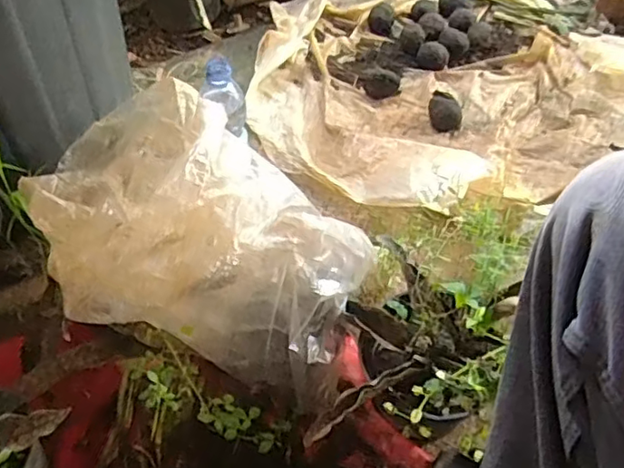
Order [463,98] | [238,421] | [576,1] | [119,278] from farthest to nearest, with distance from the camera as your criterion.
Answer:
1. [576,1]
2. [463,98]
3. [238,421]
4. [119,278]

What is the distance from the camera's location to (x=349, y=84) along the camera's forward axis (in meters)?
1.062

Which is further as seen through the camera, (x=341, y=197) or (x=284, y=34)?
(x=284, y=34)

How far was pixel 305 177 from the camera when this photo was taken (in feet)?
2.989

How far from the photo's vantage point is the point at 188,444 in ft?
2.176

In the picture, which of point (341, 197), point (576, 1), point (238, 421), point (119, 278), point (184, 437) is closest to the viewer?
point (119, 278)

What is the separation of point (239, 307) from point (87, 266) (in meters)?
0.155

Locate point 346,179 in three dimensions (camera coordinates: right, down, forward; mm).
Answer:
(50, -80, 877)

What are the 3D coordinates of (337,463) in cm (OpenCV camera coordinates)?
(2.8, 24.8, 65.0)

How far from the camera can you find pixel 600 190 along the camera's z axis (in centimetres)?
36.3

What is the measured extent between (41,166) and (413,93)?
2.092 feet

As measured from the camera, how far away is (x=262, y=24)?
1218mm

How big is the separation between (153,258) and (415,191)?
1.238 feet

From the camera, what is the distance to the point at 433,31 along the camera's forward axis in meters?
1.088

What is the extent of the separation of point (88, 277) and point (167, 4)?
0.811m

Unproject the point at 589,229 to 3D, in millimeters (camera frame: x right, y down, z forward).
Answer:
(165, -3, 365)

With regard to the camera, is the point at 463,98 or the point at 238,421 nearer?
the point at 238,421

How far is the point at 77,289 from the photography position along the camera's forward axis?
21.47 inches

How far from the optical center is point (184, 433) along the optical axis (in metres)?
0.668

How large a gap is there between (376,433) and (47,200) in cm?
41.9

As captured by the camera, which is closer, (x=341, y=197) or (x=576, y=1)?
(x=341, y=197)

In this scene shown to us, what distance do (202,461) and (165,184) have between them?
322 mm

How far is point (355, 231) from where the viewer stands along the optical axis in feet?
2.259
